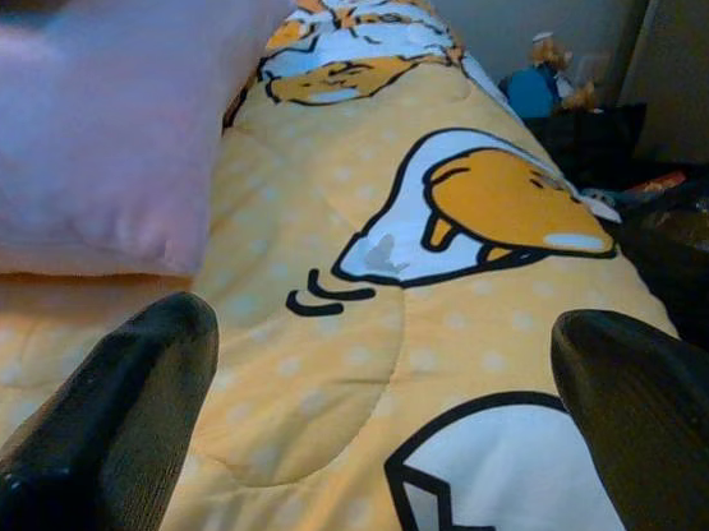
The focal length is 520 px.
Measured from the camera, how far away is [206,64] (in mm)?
295

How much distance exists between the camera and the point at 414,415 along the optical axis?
0.21 meters

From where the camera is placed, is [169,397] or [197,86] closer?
[169,397]

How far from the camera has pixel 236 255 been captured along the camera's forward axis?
281mm

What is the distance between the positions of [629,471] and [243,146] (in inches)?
13.30

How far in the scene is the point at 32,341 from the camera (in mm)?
243

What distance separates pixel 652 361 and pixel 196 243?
0.628 feet

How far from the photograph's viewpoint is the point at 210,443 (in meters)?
0.21

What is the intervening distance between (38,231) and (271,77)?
32.5cm

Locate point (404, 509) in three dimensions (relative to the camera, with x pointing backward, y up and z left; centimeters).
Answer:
(-19.7, -9.4, -1.9)

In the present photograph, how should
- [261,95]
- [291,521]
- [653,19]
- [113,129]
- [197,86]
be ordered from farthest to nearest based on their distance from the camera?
[653,19], [261,95], [197,86], [113,129], [291,521]

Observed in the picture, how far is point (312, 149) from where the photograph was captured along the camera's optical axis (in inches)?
14.41

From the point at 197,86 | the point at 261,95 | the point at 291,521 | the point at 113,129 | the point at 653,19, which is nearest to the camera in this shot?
the point at 291,521

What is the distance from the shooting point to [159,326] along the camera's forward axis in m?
0.08

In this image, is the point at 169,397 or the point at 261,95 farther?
the point at 261,95

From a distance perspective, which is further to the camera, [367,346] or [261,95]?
[261,95]

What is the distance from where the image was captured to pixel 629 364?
77 millimetres

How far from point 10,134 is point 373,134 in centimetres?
23.3

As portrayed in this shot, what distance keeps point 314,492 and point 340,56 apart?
17.51 inches

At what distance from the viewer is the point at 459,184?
12.83 inches

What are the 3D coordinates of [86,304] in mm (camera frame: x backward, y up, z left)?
(-255, -20, 133)

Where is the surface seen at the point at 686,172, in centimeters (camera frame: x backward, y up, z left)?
(-95.6, 16.9, -60.8)

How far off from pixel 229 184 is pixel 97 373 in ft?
0.90
